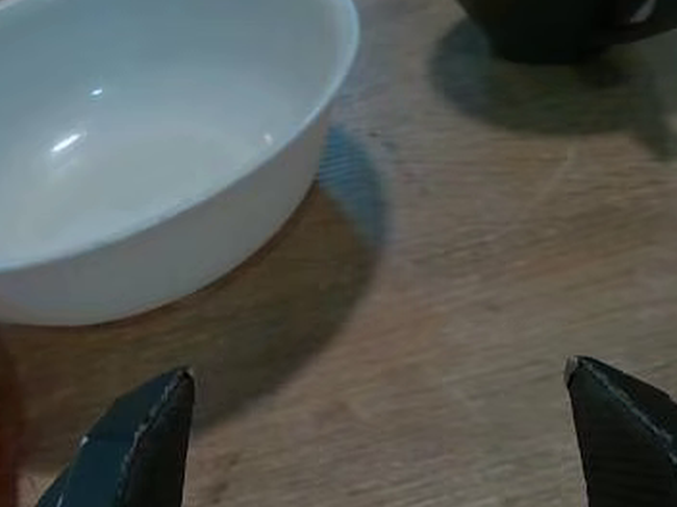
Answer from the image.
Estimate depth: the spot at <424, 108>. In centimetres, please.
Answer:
The camera is 26.9 cm from the spot at <424, 108>.
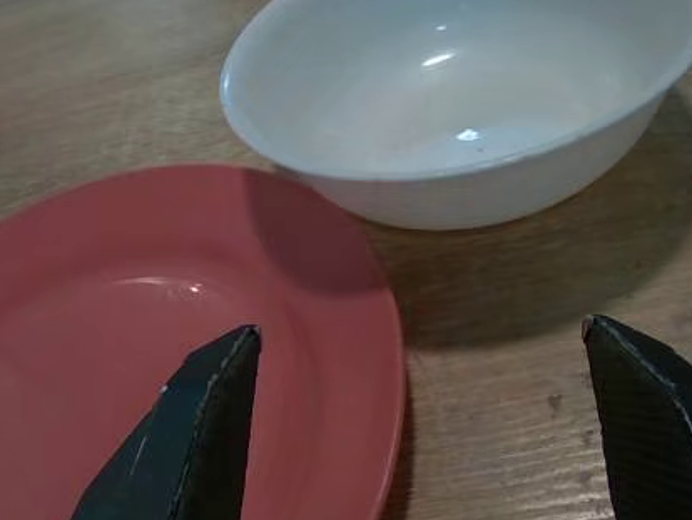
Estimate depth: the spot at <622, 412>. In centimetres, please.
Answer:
The camera is 9.3 cm from the spot at <622, 412>.
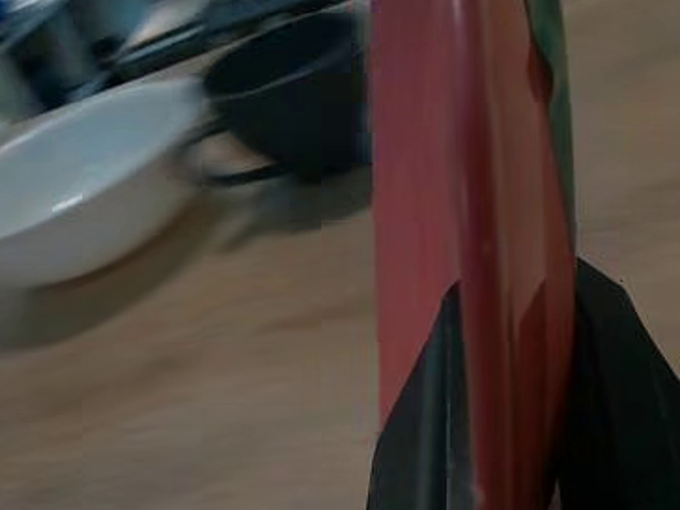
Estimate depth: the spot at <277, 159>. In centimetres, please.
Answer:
The camera is 35.3 cm from the spot at <277, 159>.
